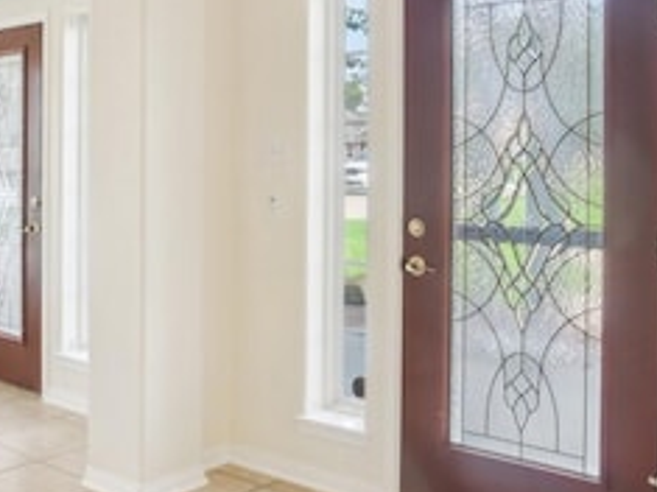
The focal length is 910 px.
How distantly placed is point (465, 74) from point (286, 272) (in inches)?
45.5

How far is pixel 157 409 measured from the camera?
378 centimetres

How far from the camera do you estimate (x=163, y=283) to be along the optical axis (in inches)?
148

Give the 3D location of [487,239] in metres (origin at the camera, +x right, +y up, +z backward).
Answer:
(0.57, 0.04, -3.43)

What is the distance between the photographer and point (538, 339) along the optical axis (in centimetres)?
336

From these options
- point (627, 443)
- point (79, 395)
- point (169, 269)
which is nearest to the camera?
point (627, 443)

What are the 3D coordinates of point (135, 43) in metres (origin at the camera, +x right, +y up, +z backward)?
(-0.78, 0.82, -3.58)

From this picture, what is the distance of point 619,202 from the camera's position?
3116mm

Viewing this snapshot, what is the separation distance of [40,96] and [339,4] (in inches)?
81.9

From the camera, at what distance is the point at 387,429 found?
370cm

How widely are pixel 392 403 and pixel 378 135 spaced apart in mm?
1049

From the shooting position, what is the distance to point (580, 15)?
3.14 m

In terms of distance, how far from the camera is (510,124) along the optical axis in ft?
10.9

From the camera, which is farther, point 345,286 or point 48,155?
point 48,155

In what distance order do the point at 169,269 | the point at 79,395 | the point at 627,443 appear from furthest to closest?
the point at 79,395
the point at 169,269
the point at 627,443

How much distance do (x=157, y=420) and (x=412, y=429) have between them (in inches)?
40.5

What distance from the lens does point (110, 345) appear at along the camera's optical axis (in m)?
3.81

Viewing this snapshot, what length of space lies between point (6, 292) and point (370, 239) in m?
2.73

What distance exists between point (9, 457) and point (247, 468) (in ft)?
3.59

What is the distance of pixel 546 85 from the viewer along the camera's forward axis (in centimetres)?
324

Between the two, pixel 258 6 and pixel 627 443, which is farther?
pixel 258 6

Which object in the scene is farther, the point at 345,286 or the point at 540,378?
the point at 345,286

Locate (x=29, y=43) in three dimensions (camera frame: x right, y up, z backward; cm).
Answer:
(-173, 117, -505)
